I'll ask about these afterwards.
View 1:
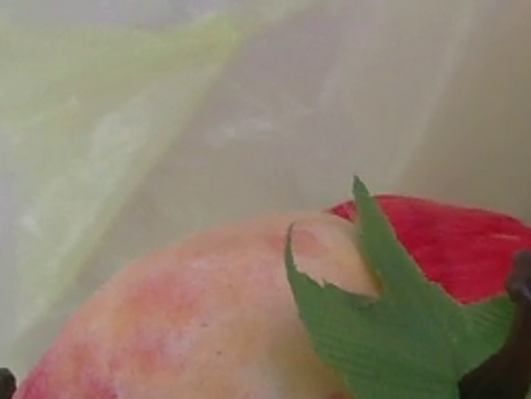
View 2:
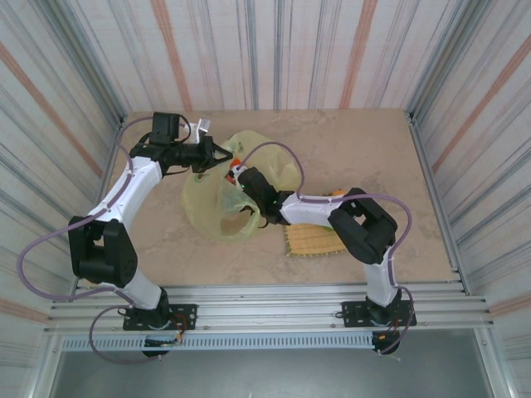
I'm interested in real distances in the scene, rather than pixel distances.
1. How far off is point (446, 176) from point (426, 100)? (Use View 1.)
2.0 cm or so.
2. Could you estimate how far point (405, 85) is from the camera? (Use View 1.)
Point (405, 85) sits about 19.5 cm away.
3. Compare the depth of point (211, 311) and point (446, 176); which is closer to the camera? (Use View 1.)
Point (211, 311) is in front.
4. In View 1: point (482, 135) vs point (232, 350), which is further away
point (482, 135)
